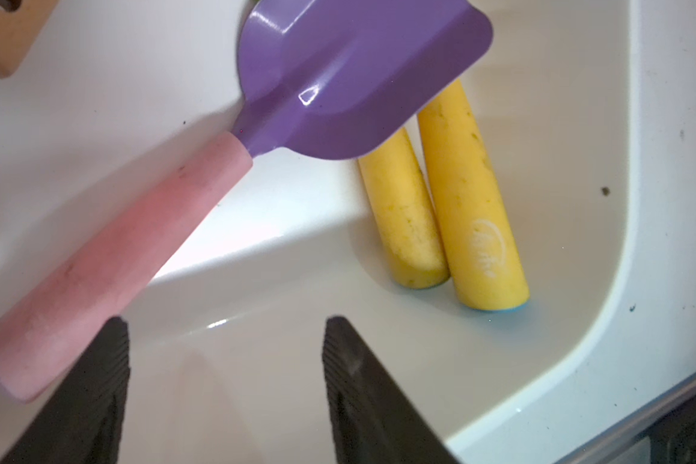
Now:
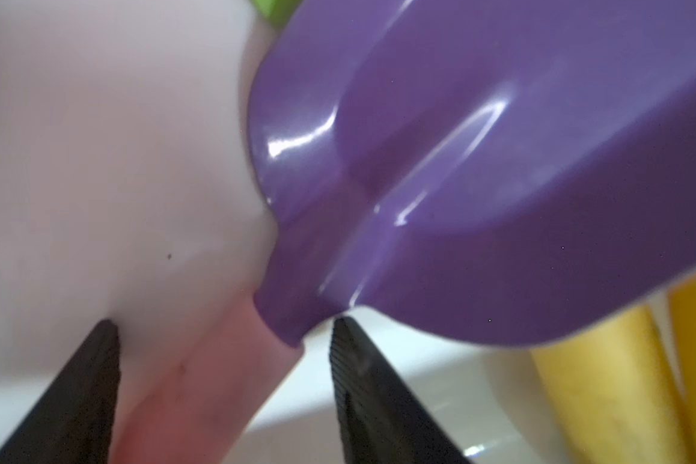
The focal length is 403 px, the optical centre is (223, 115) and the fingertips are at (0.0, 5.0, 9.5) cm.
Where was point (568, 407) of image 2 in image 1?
[387, 222]
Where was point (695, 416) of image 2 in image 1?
[436, 205]
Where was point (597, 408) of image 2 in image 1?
[400, 213]
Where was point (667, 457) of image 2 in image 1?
[430, 238]
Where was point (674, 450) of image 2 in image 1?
[432, 233]
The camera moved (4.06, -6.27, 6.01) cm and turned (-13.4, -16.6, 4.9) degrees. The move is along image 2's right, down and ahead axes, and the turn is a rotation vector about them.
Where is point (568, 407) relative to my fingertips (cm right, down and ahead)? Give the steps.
In image 1: (387, 222)
Lens distortion: small
Corrected for the turn = (387, 222) rotated by (13.4, 16.6, -4.9) degrees = (544, 113)
Shift in y = 113 - 407 = -294 px
Pixels from centre = 113 - 115 = -2 px
Depth = (focal length * move down - pixels from centre * move ahead) / shift = (403 * (-6.27) - (-2) * 6.01) / (-294) = (-2526.81 - (-12.02)) / (-294) = -2514.79 / (-294) = 8.6 cm
Right of the camera ~ 7.4 cm
Down from the camera ~ 5.8 cm
Offset = (right, down, depth) - fingertips = (7.4, 5.8, 8.6) - (0.0, 5.0, 9.5) = (7.4, 0.8, -0.9) cm
Between the fingers? no
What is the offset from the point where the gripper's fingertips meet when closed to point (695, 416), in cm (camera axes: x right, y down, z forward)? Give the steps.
In image 1: (436, 205)
Lens distortion: small
Corrected for the turn = (436, 205) rotated by (13.4, 16.6, -4.9) degrees = (616, 90)
Shift in y = 90 - 416 = -326 px
Pixels from centre = 90 - 115 = -25 px
Depth = (focal length * move down - pixels from centre * move ahead) / shift = (403 * (-6.27) - (-25) * 6.01) / (-326) = (-2526.81 - (-150.25)) / (-326) = -2376.56 / (-326) = 7.3 cm
Right of the camera ~ 8.6 cm
Down from the camera ~ 5.1 cm
Offset = (right, down, depth) - fingertips = (8.6, 5.1, 7.3) - (0.0, 5.0, 9.5) = (8.6, 0.1, -2.2) cm
Between the fingers? no
